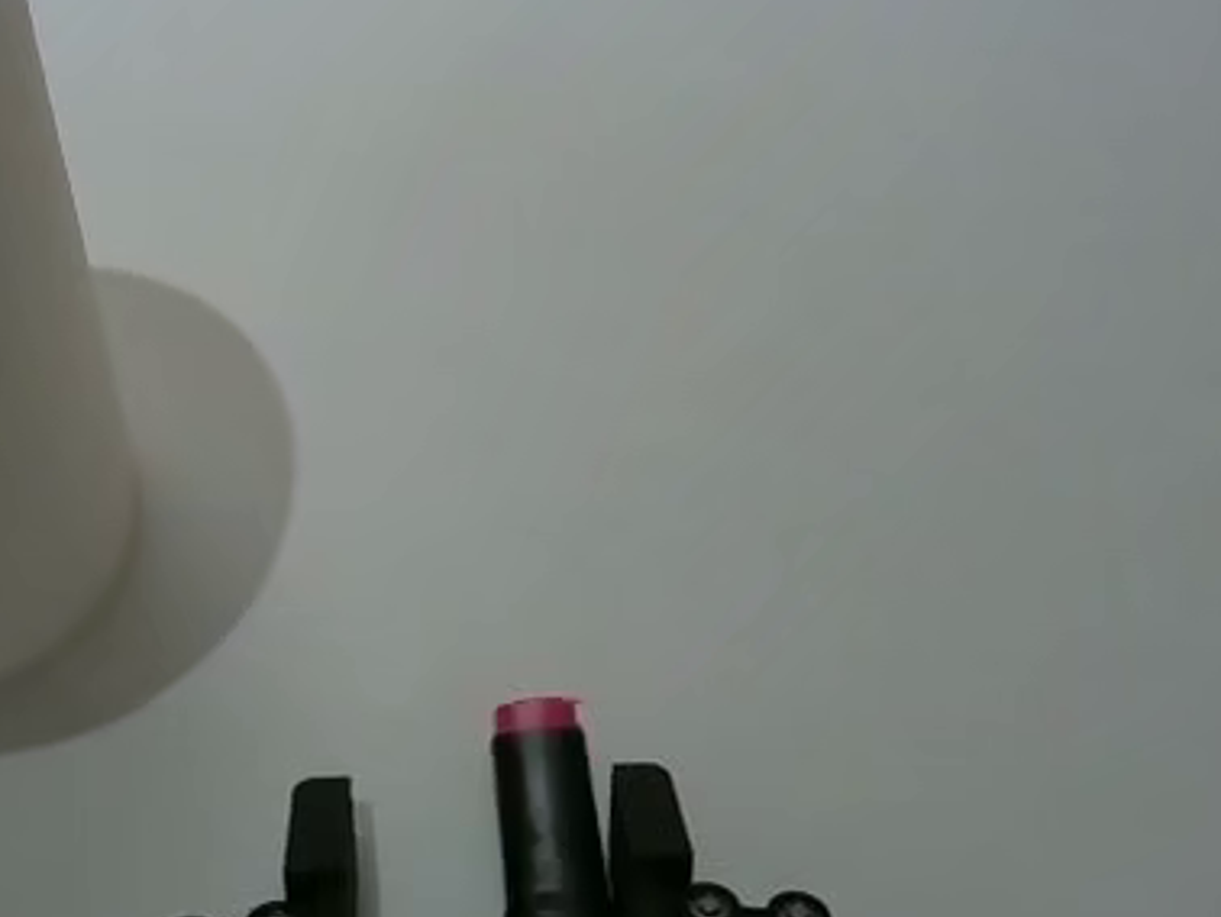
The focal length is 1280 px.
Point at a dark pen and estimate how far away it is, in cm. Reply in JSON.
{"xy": [550, 879], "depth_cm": 16.4}
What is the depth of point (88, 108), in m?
0.27
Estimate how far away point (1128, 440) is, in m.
0.23
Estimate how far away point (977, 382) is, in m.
0.23
